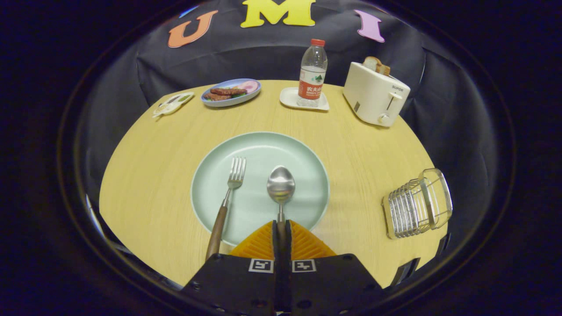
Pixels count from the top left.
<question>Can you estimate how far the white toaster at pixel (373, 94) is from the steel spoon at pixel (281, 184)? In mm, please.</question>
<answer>317mm</answer>
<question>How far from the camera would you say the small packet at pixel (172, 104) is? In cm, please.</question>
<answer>37.4cm</answer>
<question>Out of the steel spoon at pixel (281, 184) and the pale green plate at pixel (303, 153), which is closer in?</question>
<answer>the steel spoon</answer>
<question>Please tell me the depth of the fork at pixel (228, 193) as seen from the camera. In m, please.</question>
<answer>0.193m</answer>
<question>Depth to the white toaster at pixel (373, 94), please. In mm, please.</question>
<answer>254mm</answer>
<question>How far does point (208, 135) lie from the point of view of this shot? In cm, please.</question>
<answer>29.4cm</answer>
